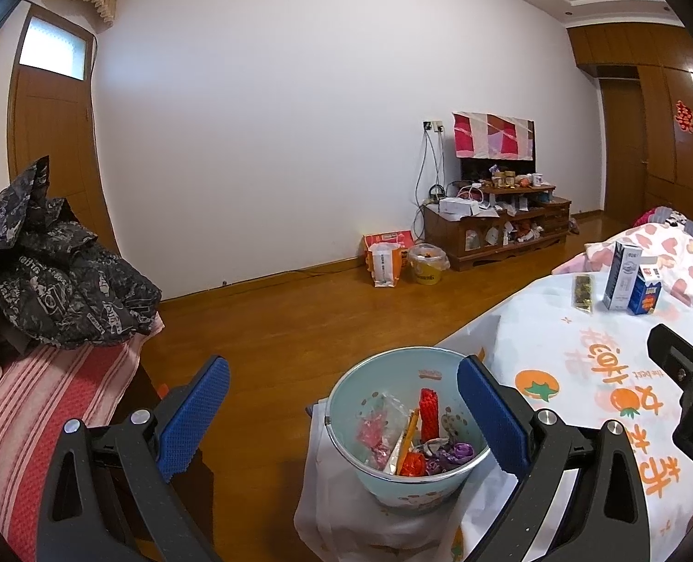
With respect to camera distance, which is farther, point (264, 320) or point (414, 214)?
point (414, 214)

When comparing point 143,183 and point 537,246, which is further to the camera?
point 537,246

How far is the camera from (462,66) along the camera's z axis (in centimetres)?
174.5

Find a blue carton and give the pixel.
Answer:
[646, 293]

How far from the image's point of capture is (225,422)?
1.000m

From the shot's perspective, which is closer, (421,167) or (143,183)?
(143,183)

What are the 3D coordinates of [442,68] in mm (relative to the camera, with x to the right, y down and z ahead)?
(784, -1724, 1731)

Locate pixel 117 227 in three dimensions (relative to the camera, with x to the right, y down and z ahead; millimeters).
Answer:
(-1744, -406, 1615)

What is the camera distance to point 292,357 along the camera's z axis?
4.474 ft

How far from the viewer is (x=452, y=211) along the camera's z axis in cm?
180.7

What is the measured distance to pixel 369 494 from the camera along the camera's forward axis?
1.234 ft

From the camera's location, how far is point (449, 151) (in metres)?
2.020

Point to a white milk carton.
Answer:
(621, 276)

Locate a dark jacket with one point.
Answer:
[52,271]

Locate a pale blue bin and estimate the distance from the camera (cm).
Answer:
(388, 371), 42.2 cm

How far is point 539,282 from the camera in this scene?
19.66 inches

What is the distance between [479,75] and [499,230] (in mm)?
1422

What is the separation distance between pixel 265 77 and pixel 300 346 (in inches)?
69.24

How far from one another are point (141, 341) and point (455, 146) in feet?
7.762

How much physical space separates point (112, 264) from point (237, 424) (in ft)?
2.749

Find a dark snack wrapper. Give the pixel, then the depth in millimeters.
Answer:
[581,290], 423 millimeters

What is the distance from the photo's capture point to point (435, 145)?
78.06 inches
